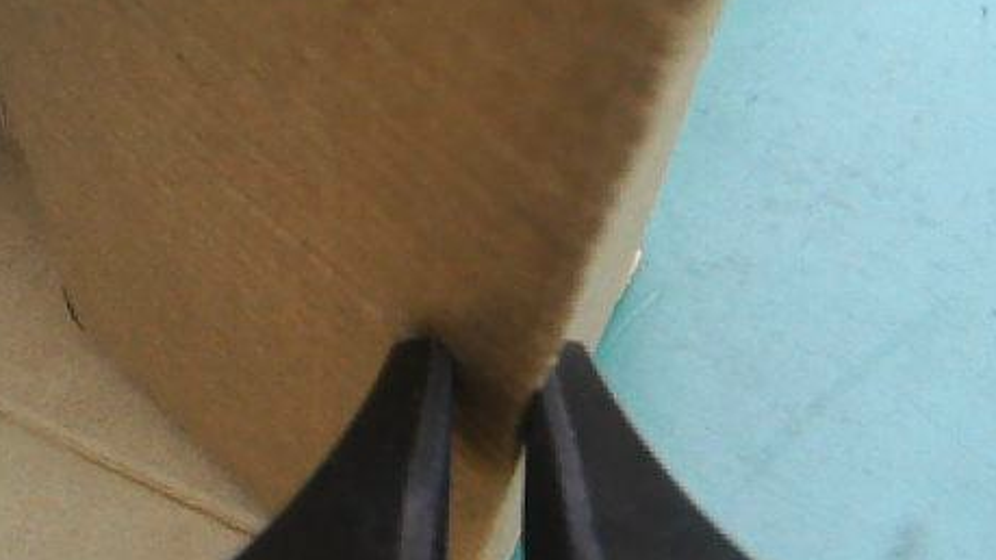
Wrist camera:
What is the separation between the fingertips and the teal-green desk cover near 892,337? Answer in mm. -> 159 mm
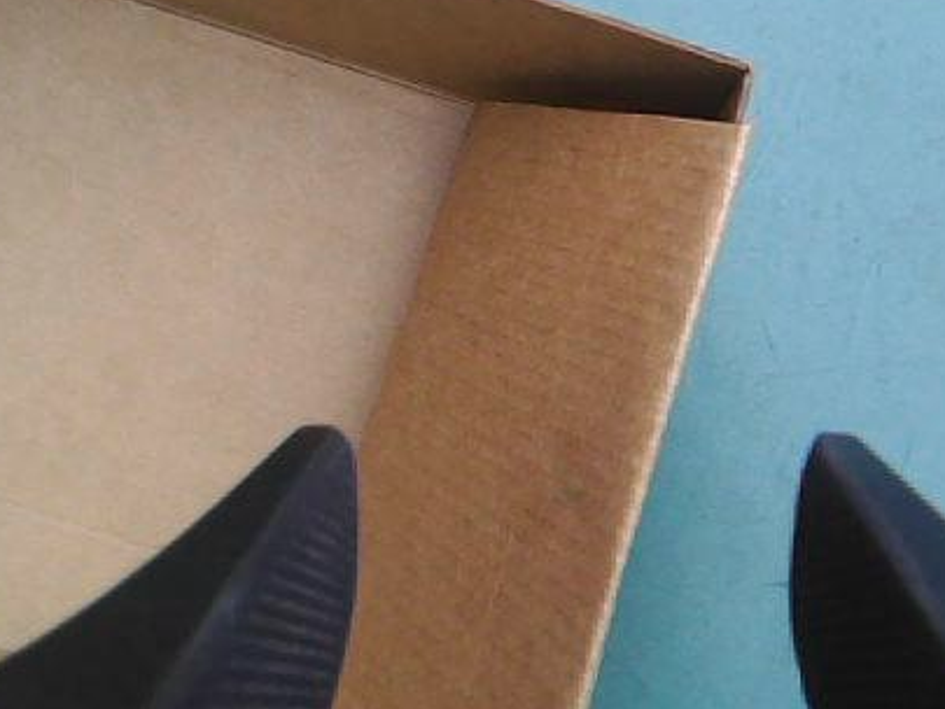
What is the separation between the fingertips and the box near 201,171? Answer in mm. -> 212 mm
